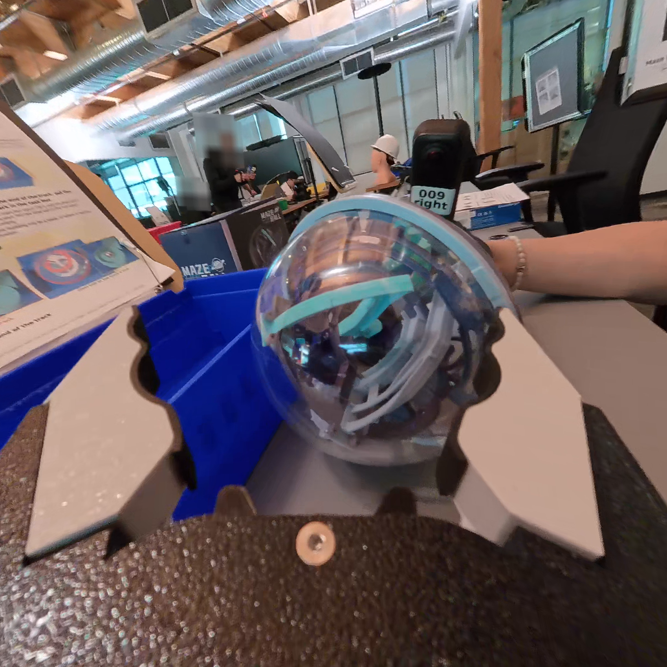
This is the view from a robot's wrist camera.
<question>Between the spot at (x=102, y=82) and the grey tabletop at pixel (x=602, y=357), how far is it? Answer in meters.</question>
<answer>Close to 5.591 m.</answer>
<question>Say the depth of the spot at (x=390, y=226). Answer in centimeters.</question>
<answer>Somewhere near 15.4 cm.</answer>
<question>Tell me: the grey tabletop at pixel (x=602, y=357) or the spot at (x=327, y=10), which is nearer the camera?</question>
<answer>The grey tabletop at pixel (x=602, y=357) is in front.</answer>
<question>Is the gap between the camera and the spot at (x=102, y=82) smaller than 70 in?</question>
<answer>no</answer>
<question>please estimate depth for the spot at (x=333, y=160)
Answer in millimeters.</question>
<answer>Looks like 1304 mm.</answer>
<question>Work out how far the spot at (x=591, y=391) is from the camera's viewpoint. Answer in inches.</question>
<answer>It's 9.6 in away.</answer>
